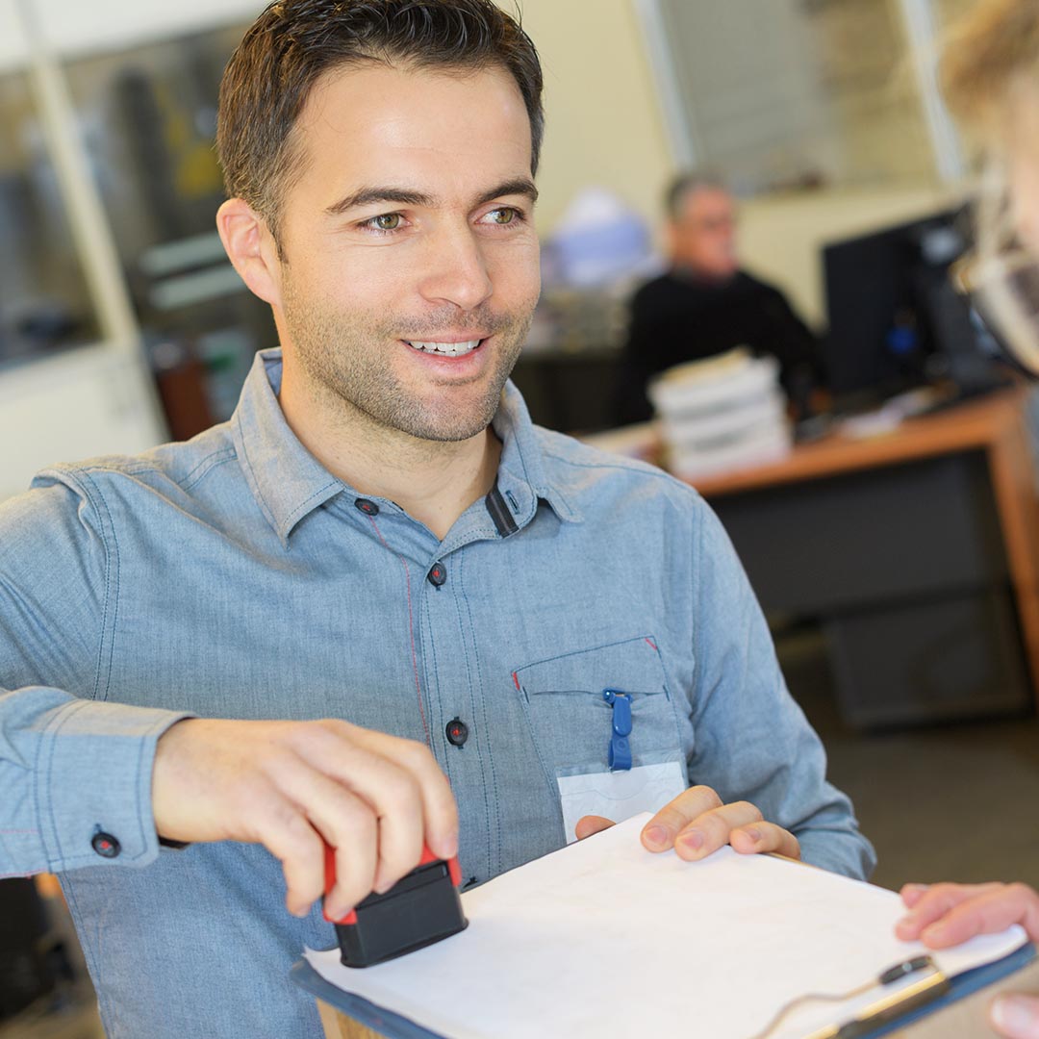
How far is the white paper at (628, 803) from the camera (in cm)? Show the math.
Edge pixels: (560, 804), (687, 785)
True span ≈ 11.7 cm
Span in pixels = √((687 − 560)² + (804 − 785)²) = 128 px
Focal length ≈ 1410 px
Depth = focal length × true span ÷ span in pixels = 1410 × 11.7 ÷ 128 = 128.9 cm
